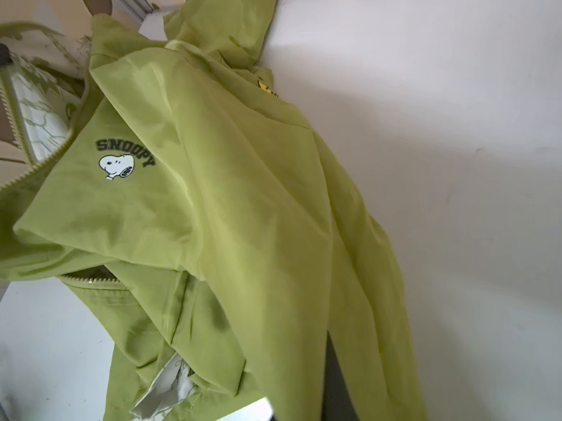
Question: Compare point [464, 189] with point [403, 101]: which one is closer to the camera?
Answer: point [464, 189]

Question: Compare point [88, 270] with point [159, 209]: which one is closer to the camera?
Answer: point [159, 209]

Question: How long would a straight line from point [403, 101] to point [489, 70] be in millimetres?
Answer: 80 millimetres

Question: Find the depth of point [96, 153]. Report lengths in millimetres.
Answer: 230 millimetres

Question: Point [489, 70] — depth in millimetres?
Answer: 205 millimetres

